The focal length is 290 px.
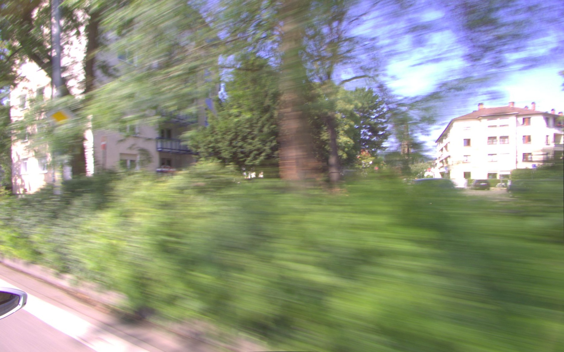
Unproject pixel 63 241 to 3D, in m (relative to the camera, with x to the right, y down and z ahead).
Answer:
(-3.38, 0.90, 4.46)

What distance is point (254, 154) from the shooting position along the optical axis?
21971 millimetres

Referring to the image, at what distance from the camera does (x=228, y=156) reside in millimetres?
21950

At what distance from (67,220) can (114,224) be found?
5.97ft

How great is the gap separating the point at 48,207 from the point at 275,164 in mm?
17825

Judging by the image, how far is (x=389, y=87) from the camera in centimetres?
223

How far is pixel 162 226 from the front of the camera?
133 inches

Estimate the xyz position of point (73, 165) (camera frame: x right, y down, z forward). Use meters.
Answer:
(-6.22, -0.45, 8.58)

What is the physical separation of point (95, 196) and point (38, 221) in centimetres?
98

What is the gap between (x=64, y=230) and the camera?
4.75m

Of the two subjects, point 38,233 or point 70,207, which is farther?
point 70,207

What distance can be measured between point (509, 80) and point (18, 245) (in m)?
7.32

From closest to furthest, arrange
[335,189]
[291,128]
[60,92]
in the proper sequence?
[60,92] → [291,128] → [335,189]

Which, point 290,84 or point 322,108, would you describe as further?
point 322,108

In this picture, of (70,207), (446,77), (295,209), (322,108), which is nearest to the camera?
(446,77)

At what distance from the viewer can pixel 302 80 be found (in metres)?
1.90

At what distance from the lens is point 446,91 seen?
6.11ft

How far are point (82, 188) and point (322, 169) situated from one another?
3259 cm

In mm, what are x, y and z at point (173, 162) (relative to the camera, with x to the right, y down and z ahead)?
(-10602, -1725, 28113)

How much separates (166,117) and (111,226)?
485 inches

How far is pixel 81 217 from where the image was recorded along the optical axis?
16.8ft

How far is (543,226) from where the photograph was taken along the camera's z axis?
2709 millimetres

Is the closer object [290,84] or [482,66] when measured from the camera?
[482,66]
